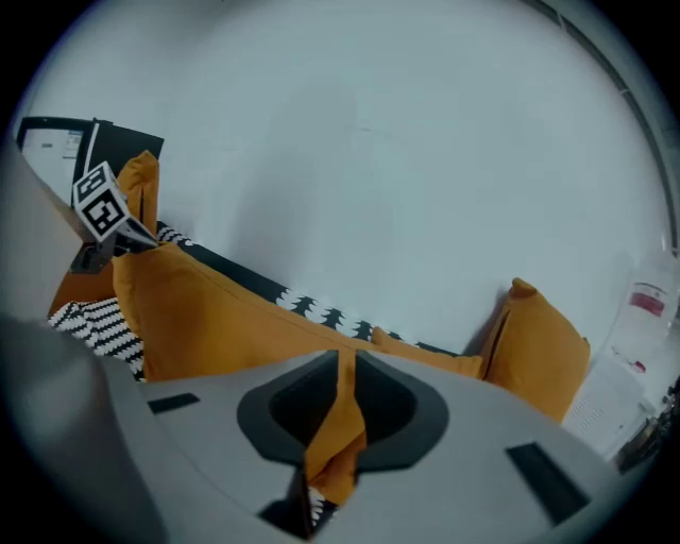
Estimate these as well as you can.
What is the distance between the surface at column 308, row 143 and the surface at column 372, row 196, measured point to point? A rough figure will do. 17 cm.
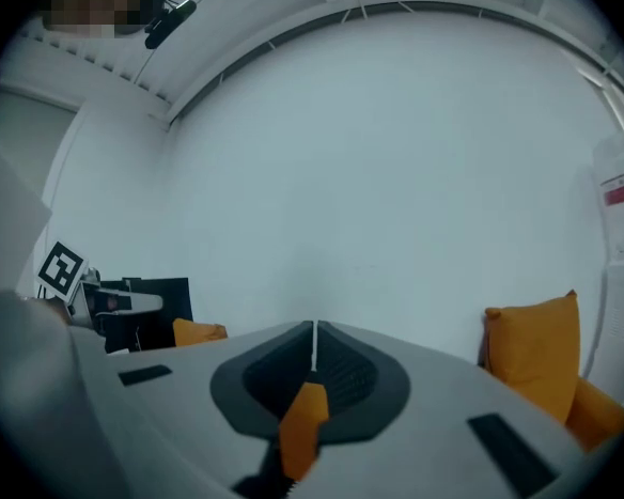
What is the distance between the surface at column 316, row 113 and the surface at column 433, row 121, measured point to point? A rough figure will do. 45 cm.
